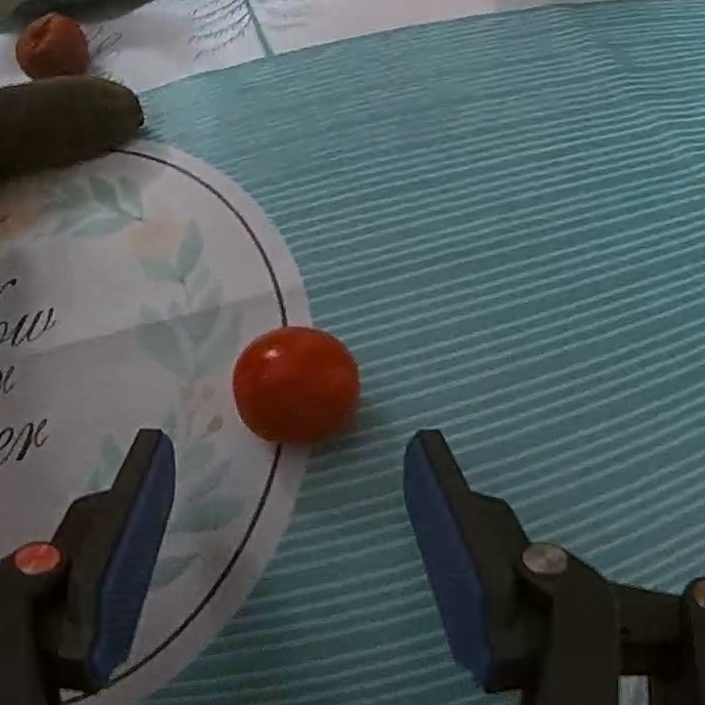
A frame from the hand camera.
Input: A hand sweeping in sideways from the right side of the frame would come level with which one first, the banana or the small tomato @ (x=297, y=384)?
Output: The small tomato
Input: If a depth image from this camera shows near things brighter, would the small tomato @ (x=297, y=384) appear brighter than the banana?
Output: Yes
Input: After rotating this photo by 360 degrees, is the banana to the left or right of the small tomato @ (x=297, y=384)?
Output: Left
Input: If the two were slid sideways, each keeping its distance from the camera, until they overlapped in the picture, which of the banana or the small tomato @ (x=297, y=384) would be on top?
Output: The small tomato
Input: Scanning this photo from top to bottom, which do you reach first, the small tomato @ (x=297, y=384) or the banana?
Output: The banana
